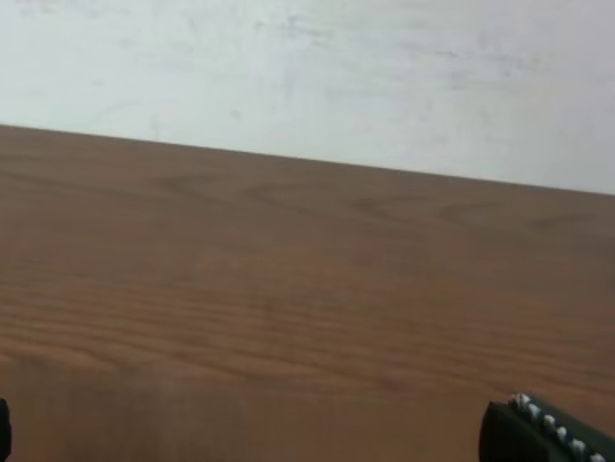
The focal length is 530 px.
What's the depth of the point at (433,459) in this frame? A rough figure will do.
29 centimeters
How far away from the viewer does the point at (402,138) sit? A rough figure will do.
60 centimeters
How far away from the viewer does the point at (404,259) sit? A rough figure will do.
46 centimeters
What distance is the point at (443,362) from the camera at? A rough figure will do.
36 centimeters
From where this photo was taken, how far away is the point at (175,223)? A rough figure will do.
44 centimeters
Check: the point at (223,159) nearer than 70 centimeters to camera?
yep
